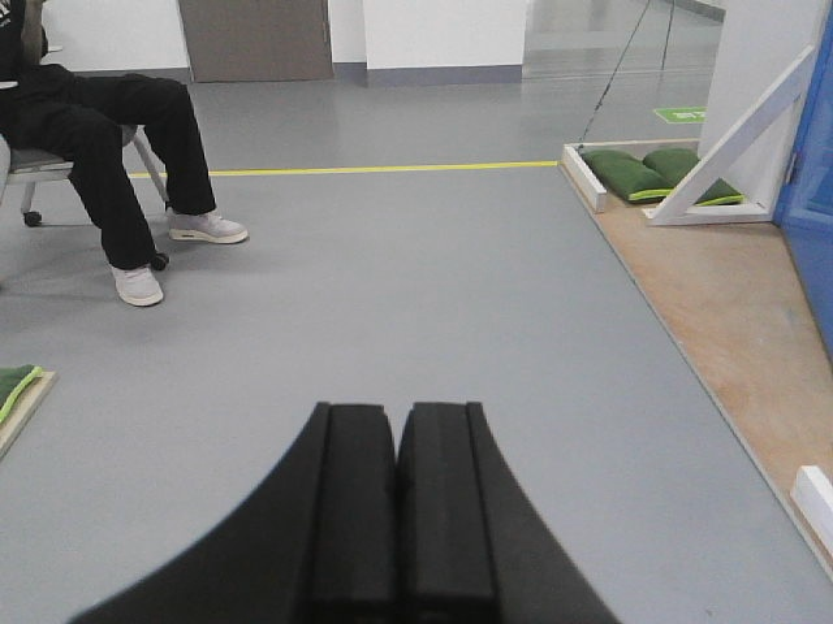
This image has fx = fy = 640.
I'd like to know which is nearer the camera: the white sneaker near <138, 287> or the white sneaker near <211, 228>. The white sneaker near <138, 287> is closest.
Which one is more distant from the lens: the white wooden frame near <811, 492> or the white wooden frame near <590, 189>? That would be the white wooden frame near <590, 189>.
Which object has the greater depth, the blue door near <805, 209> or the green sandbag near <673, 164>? The green sandbag is the more distant one.
